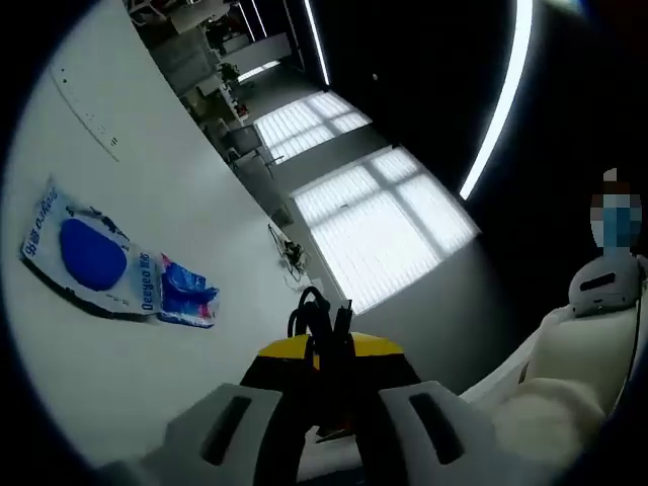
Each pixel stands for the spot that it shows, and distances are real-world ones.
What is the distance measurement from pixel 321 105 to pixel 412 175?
7.909ft

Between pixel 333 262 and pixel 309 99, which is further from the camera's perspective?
pixel 309 99

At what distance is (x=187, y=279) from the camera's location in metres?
0.318

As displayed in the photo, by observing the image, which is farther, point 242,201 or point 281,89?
point 281,89

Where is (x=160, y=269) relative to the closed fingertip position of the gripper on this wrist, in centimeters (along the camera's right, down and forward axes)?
(-23.7, -0.9, 10.3)

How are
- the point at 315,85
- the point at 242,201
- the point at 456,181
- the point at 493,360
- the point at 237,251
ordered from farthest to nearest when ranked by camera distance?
the point at 315,85
the point at 456,181
the point at 493,360
the point at 242,201
the point at 237,251

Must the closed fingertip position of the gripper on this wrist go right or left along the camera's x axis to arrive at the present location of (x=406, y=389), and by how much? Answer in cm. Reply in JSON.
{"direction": "right", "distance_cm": 2.6}

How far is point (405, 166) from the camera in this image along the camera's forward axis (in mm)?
2694

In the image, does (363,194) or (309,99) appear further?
(309,99)

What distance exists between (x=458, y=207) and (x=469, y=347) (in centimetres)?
169.3

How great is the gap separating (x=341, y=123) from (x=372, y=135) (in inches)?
26.33

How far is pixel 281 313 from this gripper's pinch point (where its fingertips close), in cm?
65.7

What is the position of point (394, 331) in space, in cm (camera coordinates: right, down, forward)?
(62.3, 89.9, 191.2)

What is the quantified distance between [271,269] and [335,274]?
1.422 metres

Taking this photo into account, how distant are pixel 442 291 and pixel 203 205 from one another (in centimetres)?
222.3

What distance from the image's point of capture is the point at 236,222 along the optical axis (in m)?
0.753

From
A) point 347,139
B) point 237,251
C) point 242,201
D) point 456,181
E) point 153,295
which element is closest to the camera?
point 153,295

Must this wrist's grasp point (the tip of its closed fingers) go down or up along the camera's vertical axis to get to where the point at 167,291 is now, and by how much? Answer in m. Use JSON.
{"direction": "down", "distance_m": 0.023}

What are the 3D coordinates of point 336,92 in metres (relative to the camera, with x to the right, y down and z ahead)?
(0.114, -3.114, 3.736)

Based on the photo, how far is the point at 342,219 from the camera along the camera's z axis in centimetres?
251.5

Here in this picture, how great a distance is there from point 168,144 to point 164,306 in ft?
1.513

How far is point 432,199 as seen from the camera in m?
2.439

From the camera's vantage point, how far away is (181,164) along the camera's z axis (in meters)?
0.473

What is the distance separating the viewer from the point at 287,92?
13.337 feet

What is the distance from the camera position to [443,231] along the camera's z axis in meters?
2.262

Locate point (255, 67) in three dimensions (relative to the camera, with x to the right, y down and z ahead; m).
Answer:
(-1.945, -4.453, 3.899)

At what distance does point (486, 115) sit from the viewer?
144.4cm
